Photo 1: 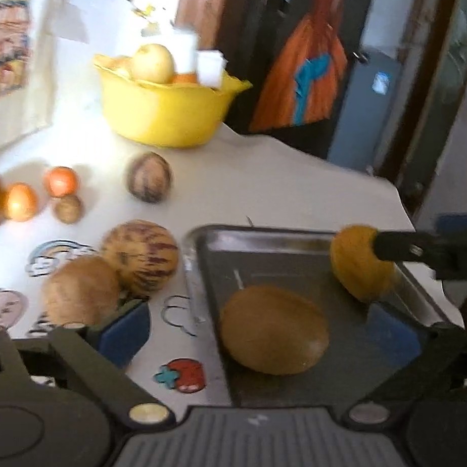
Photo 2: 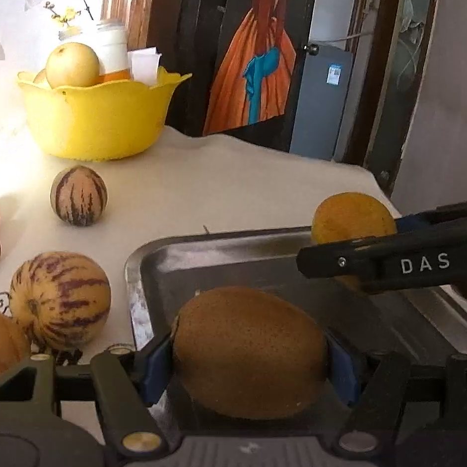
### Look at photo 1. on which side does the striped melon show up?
Left

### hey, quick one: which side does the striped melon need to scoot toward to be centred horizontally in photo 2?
Right

